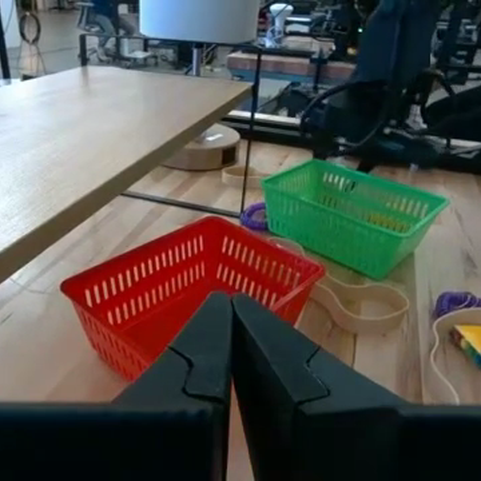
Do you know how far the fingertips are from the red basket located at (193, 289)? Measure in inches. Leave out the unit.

10.2

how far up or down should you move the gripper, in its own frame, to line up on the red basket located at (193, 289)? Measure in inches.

down 4.2

